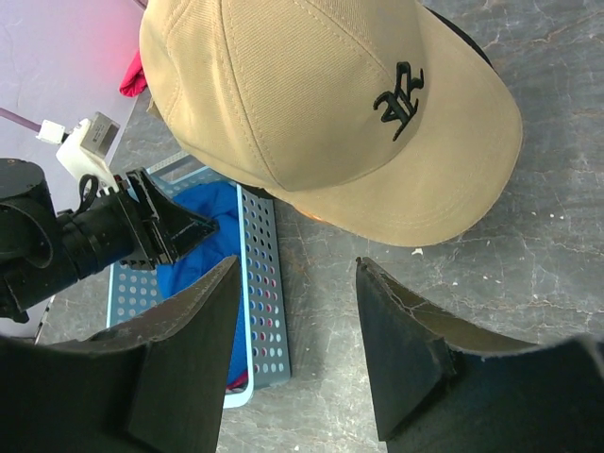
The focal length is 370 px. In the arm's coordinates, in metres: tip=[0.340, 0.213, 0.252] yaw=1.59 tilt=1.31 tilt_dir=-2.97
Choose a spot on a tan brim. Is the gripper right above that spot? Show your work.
Tan brim: at (420, 200)
Where the gripper would land: (421, 328)
Offset right in the picture ≈ 0.031 m
Offset up in the picture ≈ 0.075 m
Picture right, in the arm's axes = (cos(yaw), sin(yaw)) = (cos(1.59), sin(1.59)) = (-0.019, 1.000)
Picture up, in the arm's axes = (-sin(yaw), cos(yaw)) = (-1.000, -0.019)
Move = offset right × picture right + offset up × picture up = 0.031 × (-0.019, 1.000) + 0.075 × (-1.000, -0.019) = (-0.076, 0.030) m
New position = tip + move = (0.340, 0.213) + (-0.076, 0.030) = (0.264, 0.243) m
Distance to move = √((-0.076)² + 0.030²) = 0.082 m
Lined up (within 0.02 m)? 0.082 ≥ 0.02, so no
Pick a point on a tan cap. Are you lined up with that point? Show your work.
Tan cap: at (351, 108)
Where the gripper would land: (421, 328)
Offset right in the picture ≈ 0.018 m (measured parallel to the ground, though from here the point appears left of the landing spot)
Offset up in the picture ≈ 0.093 m
Picture right, in the arm's axes = (cos(yaw), sin(yaw)) = (cos(1.59), sin(1.59)) = (-0.019, 1.000)
Picture up, in the arm's axes = (-sin(yaw), cos(yaw)) = (-1.000, -0.019)
Move = offset right × picture right + offset up × picture up = 0.018 × (-0.019, 1.000) + 0.093 × (-1.000, -0.019) = (-0.093, 0.016) m
New position = tip + move = (0.340, 0.213) + (-0.093, 0.016) = (0.247, 0.229) m
Distance to move = √((-0.093)² + 0.016²) = 0.094 m
Lined up (within 0.02 m)? 0.094 ≥ 0.02, so no
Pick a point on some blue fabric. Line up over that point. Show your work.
Blue fabric: at (212, 200)
Where the gripper would land: (421, 328)
Offset right in the picture ≈ -0.231 m
Offset up in the picture ≈ 0.166 m
Picture right, in the arm's axes = (cos(yaw), sin(yaw)) = (cos(1.59), sin(1.59)) = (-0.019, 1.000)
Picture up, in the arm's axes = (-sin(yaw), cos(yaw)) = (-1.000, -0.019)
Move = offset right × picture right + offset up × picture up = -0.231 × (-0.019, 1.000) + 0.166 × (-1.000, -0.019) = (-0.162, -0.234) m
New position = tip + move = (0.340, 0.213) + (-0.162, -0.234) = (0.178, -0.021) m
Distance to move = √((-0.162)² + (-0.234)²) = 0.285 m
Lined up to begin with (within 0.02 m)? 0.285 ≥ 0.02, so no
